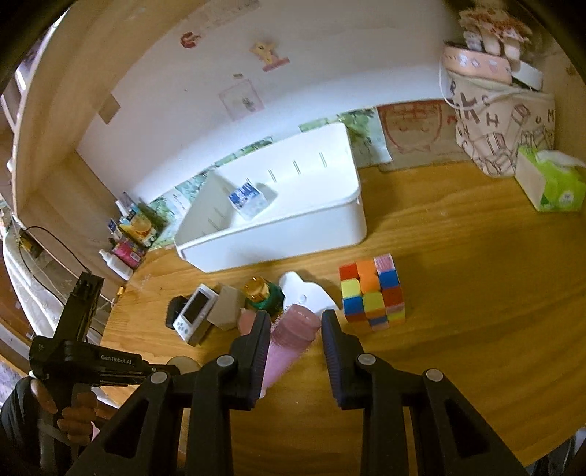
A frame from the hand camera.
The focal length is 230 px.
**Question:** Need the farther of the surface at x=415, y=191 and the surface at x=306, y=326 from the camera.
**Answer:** surface at x=415, y=191

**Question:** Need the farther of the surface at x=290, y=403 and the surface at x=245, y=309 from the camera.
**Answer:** surface at x=245, y=309

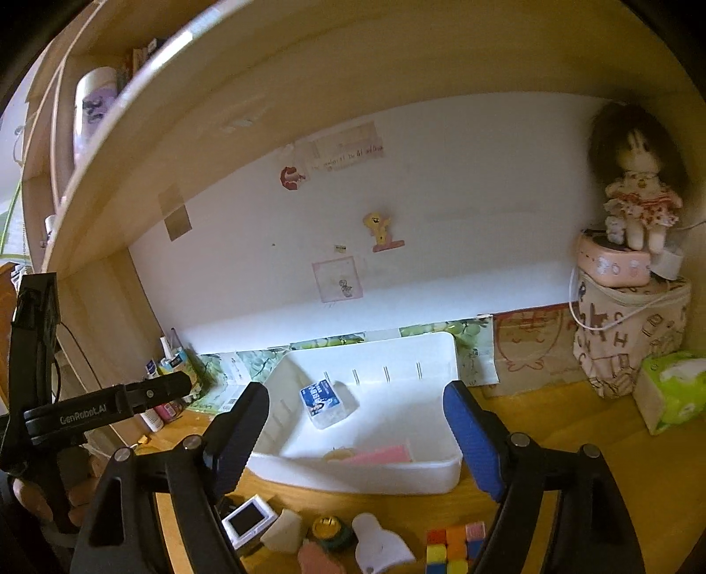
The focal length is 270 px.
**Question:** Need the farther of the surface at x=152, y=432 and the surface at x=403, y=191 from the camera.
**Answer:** surface at x=152, y=432

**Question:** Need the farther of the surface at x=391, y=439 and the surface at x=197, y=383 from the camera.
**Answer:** surface at x=197, y=383

